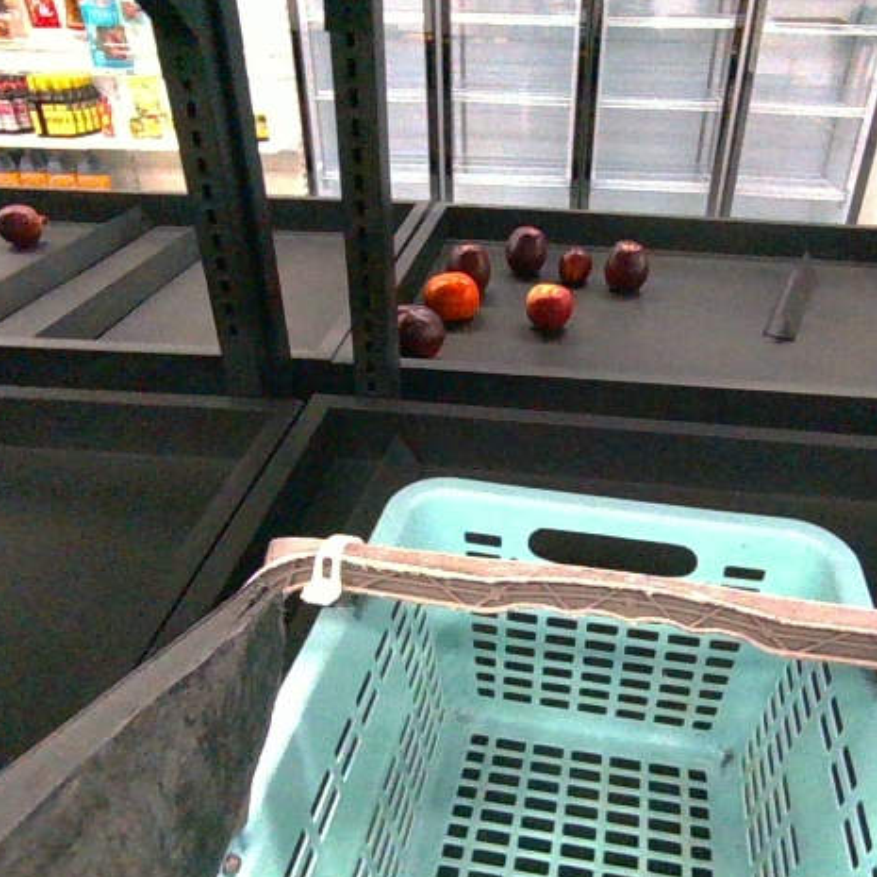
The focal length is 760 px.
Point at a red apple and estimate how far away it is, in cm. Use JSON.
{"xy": [549, 302], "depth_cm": 121.2}
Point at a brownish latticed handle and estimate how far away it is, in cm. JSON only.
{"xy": [796, 628], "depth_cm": 27.8}
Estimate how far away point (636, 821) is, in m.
0.495
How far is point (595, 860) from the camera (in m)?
0.470
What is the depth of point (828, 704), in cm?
38.6
